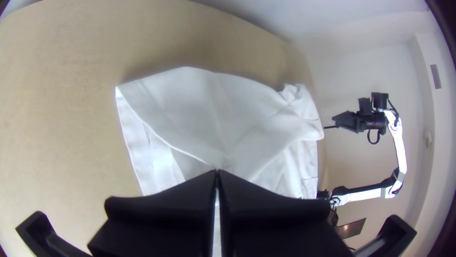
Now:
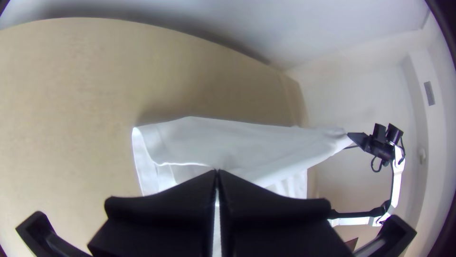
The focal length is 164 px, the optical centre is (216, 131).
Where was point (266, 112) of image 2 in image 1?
[271, 79]
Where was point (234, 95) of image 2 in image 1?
[236, 60]
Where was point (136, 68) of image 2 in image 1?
[123, 34]
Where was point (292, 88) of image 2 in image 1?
[296, 57]
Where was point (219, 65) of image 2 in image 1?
[217, 29]
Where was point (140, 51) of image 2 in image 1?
[128, 17]
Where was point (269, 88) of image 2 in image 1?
[273, 55]
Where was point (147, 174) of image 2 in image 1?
[136, 149]
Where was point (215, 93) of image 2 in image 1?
[214, 57]
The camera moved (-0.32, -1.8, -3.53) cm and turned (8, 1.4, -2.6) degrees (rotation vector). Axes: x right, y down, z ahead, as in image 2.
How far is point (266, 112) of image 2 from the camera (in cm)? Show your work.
In image 1: (271, 79)
Lens distortion: too large to triangulate
Depth ≈ 45.9 cm
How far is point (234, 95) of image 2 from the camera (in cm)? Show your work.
In image 1: (236, 60)
Lens distortion: too large to triangulate
Depth ≈ 37.2 cm
